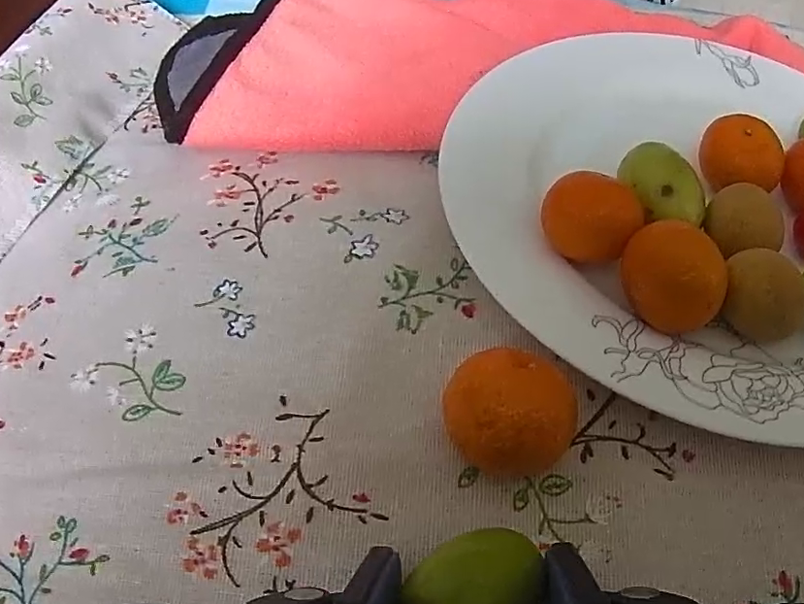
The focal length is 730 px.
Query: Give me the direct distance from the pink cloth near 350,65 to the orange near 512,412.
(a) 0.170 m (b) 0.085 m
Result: (a)
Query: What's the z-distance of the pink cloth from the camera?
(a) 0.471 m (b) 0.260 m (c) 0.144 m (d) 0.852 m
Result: (b)
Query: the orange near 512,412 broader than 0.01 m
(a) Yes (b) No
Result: (a)
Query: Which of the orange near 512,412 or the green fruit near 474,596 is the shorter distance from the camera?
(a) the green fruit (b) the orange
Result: (a)
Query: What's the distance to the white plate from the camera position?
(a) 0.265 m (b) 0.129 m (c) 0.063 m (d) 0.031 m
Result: (a)
